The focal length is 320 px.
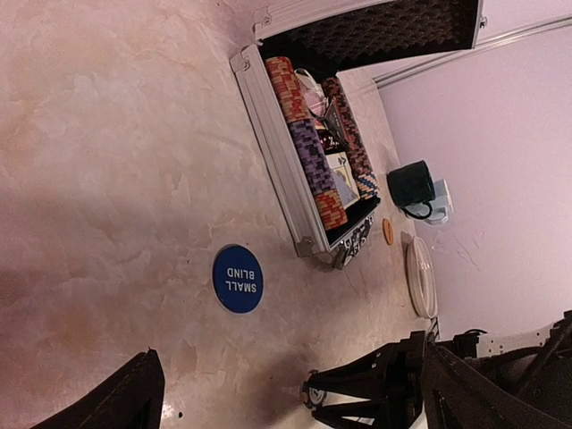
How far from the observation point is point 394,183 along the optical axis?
636mm

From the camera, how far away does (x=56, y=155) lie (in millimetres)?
132

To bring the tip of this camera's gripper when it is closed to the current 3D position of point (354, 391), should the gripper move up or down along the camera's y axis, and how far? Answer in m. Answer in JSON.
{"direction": "down", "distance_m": 0.085}

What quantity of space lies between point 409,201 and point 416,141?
0.317 m

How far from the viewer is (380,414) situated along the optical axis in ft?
0.680

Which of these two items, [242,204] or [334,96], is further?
[334,96]

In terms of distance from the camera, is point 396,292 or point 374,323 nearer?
point 374,323

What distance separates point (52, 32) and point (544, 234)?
0.969 m

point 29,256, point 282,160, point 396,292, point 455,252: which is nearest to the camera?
point 29,256

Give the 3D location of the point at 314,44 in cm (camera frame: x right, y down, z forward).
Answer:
(3.2, -20.0, 33.2)

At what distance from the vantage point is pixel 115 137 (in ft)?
0.544

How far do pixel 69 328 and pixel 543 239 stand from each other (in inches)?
36.50

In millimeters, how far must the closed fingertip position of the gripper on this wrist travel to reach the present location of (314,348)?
201

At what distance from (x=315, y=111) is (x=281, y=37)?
92 millimetres

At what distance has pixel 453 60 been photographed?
791mm

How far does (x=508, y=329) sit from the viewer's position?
66.5 cm

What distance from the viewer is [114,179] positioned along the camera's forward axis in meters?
0.161

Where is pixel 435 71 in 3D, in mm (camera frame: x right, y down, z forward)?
(458, -443, 830)

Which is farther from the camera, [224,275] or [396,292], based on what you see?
[396,292]

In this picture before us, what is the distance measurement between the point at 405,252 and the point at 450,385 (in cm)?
59.4

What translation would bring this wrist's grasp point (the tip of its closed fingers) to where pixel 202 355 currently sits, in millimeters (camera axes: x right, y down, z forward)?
(-54, 37, 86)

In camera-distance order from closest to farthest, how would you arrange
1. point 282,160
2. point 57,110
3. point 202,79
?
1. point 57,110
2. point 202,79
3. point 282,160

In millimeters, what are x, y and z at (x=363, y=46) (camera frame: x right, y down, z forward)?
(98, -217, 360)

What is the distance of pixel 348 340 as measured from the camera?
336mm

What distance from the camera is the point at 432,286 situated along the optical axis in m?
0.707

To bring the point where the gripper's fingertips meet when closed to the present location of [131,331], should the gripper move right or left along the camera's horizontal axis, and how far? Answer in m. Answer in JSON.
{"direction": "left", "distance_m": 0.084}

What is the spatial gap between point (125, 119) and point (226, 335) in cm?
15.5
